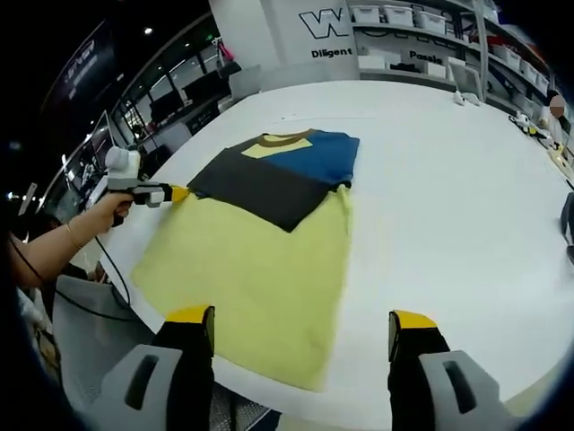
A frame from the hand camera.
At what distance from the camera does the template seen at (273, 171) appear?
12.6 inches.
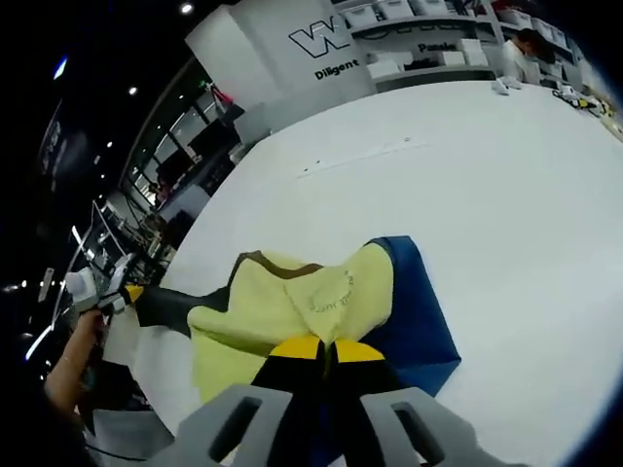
At what distance from the camera does the table seen at (467, 165) appear?
9.3 inches.
